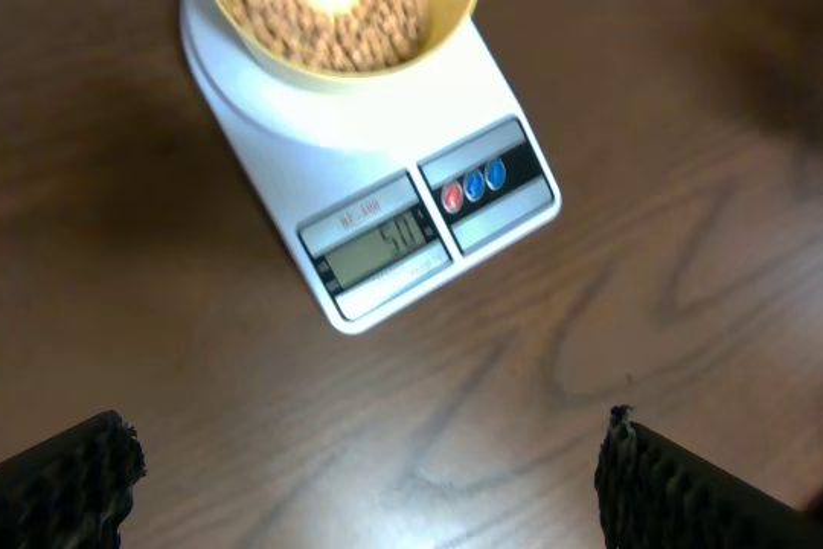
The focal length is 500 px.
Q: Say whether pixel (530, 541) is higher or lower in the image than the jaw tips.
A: lower
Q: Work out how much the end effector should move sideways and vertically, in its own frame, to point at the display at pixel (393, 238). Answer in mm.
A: right: 11 mm, down: 24 mm
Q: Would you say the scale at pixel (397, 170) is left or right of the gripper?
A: right
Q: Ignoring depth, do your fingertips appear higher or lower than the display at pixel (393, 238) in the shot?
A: lower
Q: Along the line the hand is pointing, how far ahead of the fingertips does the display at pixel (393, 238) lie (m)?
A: about 0.168 m
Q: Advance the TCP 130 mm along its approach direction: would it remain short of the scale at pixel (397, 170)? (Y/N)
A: Y
